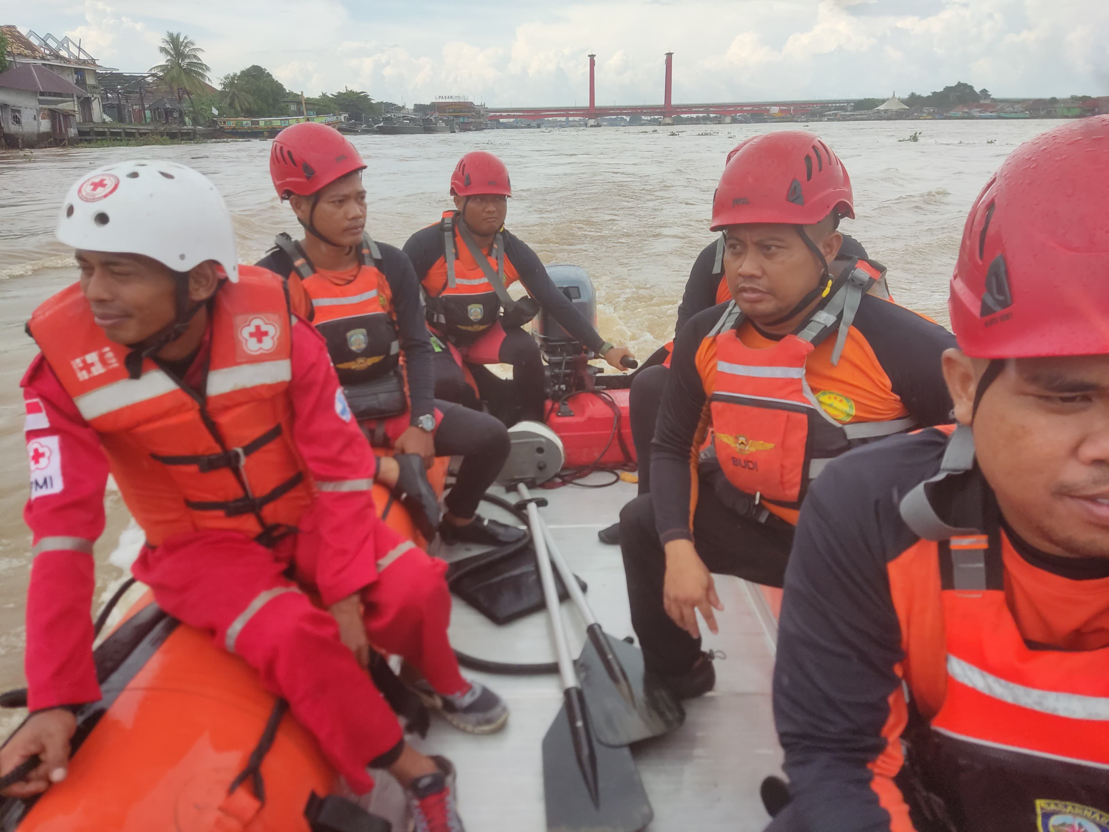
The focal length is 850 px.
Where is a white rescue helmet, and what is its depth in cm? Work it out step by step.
Position in the image: (150, 214)
Edges: (66, 198), (234, 232)
Apparent span = √((234 - 66)² + (232 - 198)²) = 171 px
Physical span ≈ 29.1 cm
Distance = focal length · physical span / apparent span = 850 · 29.1 / 171 = 144.6 cm
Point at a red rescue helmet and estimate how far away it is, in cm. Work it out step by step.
Position in the image: (782, 182)
Edges: (717, 190), (849, 176)
Apparent span = √((849 - 717)² + (190 - 176)²) = 133 px
Physical span ≈ 24.8 cm
Distance = focal length · physical span / apparent span = 850 · 24.8 / 133 = 158.5 cm
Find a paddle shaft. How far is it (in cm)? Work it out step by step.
Position in the image: (549, 591)
Edges: (525, 485), (571, 687)
Apparent span = √((571 - 525)² + (687 - 485)²) = 207 px
Physical span ≈ 49.2 cm
Distance = focal length · physical span / apparent span = 850 · 49.2 / 207 = 202.0 cm
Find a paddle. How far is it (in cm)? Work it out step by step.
Position in the image: (616, 678)
Edges: (540, 518), (649, 738)
Apparent span = √((649 - 540)² + (738 - 518)²) = 246 px
Physical span ≈ 50.5 cm
Distance = focal length · physical span / apparent span = 850 · 50.5 / 246 = 174.5 cm
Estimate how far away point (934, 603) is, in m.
1.024
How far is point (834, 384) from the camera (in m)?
1.579
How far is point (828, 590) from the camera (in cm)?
106.3
